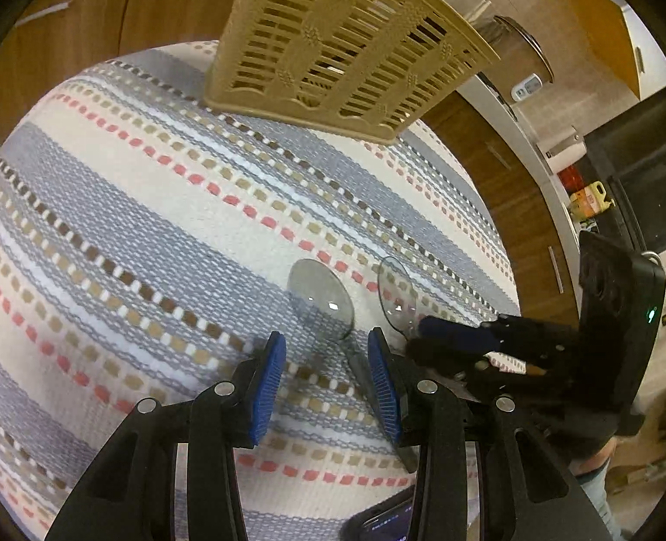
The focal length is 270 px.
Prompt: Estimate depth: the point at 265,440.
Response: The z-distance from the camera to the point at 265,440 is 11.2cm.

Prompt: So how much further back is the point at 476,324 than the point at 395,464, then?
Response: The additional distance from the camera to the point at 476,324, beyond the point at 395,464, is 8.9cm.

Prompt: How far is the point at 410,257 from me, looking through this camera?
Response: From the viewpoint of this photo, the point at 410,257 is 20.6cm away.

